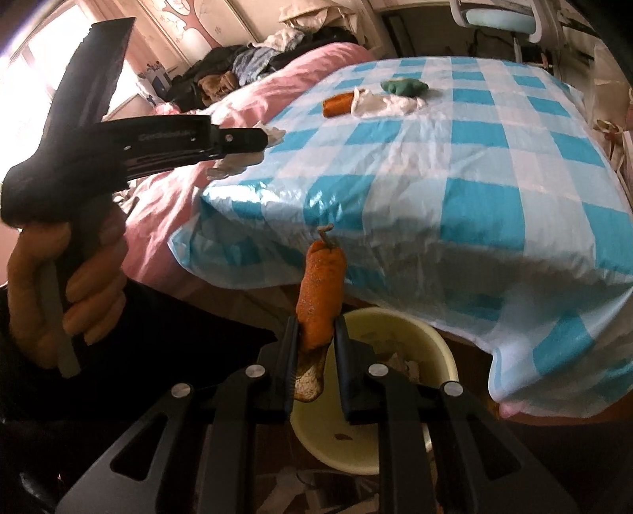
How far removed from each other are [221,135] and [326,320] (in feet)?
0.402

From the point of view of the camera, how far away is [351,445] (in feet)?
0.977

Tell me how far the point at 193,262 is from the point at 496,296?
1.047 ft

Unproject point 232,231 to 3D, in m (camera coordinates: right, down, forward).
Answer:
(-0.120, -0.049, 0.333)

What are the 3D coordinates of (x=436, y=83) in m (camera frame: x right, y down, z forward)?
(0.176, -0.268, 0.250)

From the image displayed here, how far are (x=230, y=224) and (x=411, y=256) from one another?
9.94 inches

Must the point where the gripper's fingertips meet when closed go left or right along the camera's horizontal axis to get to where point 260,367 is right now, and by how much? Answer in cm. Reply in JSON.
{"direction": "left", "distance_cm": 2.1}

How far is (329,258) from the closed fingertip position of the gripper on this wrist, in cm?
4.2

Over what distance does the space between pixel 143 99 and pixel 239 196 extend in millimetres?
1505

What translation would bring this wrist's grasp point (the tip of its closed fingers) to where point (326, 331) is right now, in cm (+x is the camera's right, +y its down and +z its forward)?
(0.4, -0.4, -1.3)

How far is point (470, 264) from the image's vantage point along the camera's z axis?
132mm

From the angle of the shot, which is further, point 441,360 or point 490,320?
point 441,360

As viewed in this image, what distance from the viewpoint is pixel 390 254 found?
17.2cm

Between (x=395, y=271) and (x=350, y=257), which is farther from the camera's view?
(x=350, y=257)

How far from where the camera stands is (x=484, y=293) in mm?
149

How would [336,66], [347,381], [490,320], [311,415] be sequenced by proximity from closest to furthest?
[347,381] < [490,320] < [311,415] < [336,66]

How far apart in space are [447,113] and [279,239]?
0.240 m

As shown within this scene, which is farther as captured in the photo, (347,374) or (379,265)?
(379,265)

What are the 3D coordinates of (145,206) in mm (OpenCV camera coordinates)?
(-288, -99, 328)

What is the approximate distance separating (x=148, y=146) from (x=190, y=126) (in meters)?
0.021

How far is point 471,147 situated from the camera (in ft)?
0.512

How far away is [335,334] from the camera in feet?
0.362

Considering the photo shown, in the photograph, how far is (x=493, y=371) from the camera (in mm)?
179

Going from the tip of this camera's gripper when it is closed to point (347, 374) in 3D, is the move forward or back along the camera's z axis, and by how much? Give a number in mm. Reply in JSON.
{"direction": "back", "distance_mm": 53}

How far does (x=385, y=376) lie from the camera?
0.241 feet

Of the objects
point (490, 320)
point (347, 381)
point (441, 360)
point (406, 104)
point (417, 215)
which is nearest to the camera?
point (347, 381)

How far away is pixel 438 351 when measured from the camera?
256 mm
